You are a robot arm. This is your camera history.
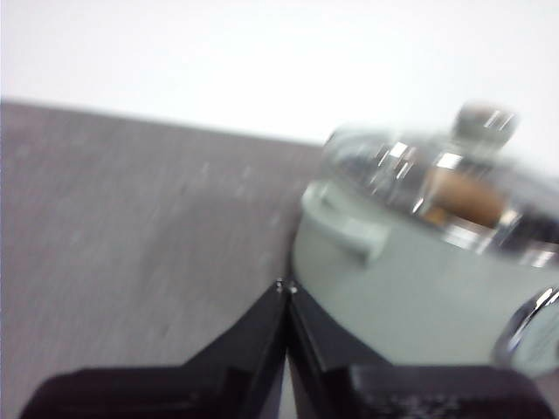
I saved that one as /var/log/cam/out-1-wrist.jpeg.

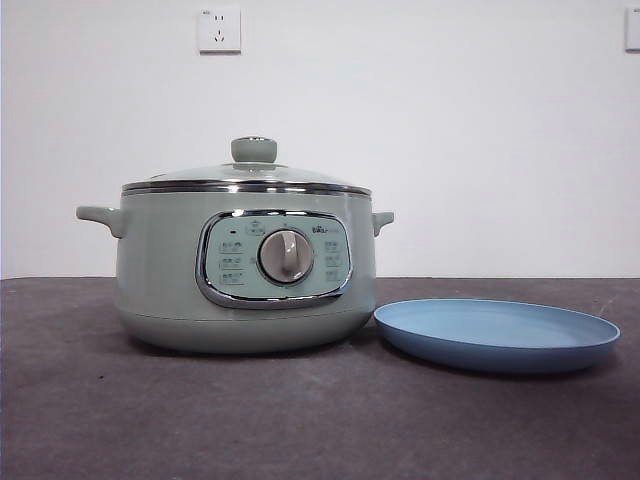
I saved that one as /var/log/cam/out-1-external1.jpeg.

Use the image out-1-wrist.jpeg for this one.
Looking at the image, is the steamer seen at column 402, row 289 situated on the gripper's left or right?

right

